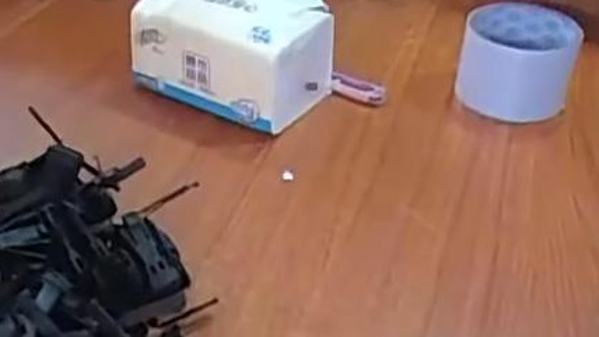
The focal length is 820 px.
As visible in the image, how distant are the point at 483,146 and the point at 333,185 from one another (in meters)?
0.121

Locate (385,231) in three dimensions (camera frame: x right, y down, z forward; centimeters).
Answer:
(5.3, 3.9, 51.7)

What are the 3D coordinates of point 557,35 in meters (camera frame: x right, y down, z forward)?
(0.201, -0.104, 0.652)

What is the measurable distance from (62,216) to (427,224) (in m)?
0.229

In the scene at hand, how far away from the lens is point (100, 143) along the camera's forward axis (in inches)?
22.85

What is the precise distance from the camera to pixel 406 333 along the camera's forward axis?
17.86 inches

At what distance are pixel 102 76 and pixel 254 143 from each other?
0.137 meters

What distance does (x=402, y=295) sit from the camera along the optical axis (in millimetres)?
476

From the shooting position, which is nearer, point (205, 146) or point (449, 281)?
point (449, 281)

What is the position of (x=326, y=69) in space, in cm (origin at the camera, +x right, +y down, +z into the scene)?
(2.1, -7.6, 62.5)

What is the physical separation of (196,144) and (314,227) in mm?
115

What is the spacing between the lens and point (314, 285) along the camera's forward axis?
47.8 centimetres

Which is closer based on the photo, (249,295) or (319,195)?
(249,295)

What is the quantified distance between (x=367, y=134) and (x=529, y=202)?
127 millimetres

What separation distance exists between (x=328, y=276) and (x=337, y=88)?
20.2 centimetres

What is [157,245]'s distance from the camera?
0.447 metres

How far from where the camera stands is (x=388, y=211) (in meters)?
0.536

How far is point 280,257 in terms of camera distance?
49.7 cm

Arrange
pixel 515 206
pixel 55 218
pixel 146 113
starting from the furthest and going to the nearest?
pixel 146 113 > pixel 515 206 > pixel 55 218

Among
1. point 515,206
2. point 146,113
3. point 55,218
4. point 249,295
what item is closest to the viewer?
point 55,218

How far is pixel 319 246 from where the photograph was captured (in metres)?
0.506

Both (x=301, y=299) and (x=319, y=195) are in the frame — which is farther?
(x=319, y=195)

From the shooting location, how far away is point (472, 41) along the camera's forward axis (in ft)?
2.022
